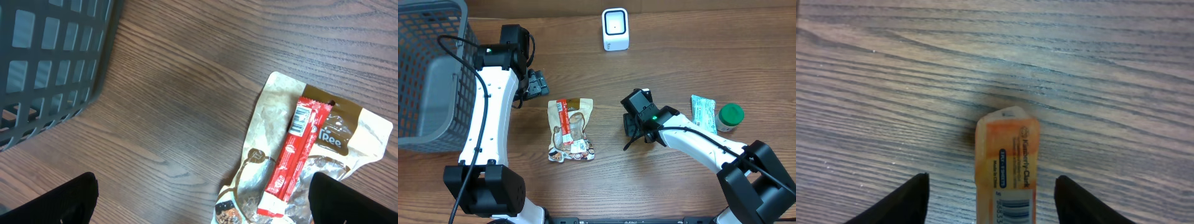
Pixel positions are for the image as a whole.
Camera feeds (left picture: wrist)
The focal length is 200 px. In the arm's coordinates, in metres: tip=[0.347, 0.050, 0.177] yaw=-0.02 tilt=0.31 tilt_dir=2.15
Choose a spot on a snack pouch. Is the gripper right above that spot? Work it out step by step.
Snack pouch: at (305, 155)
Spot straight below the gripper: (223, 111)
Error right in the image ≈ 0.097 m
Error up in the image ≈ -0.039 m
Image right, in the arm's axes = (cos(yaw), sin(yaw)) = (cos(-0.02), sin(-0.02)) = (1.000, -0.020)
Image up, in the arm's axes = (-sin(yaw), cos(yaw)) = (0.020, 1.000)
Move = error right * image right + error up * image up = 0.097 * (1.000, -0.020) + (-0.039) * (0.020, 1.000) = (0.096, -0.041) m
Target = tip + move = (0.347, 0.050) + (0.096, -0.041) = (0.443, 0.009) m
Distance to move = sqrt(0.096^2 + (-0.041)^2) = 0.104 m
Lined up (within 0.02 m)? 0.104 >= 0.02, so no
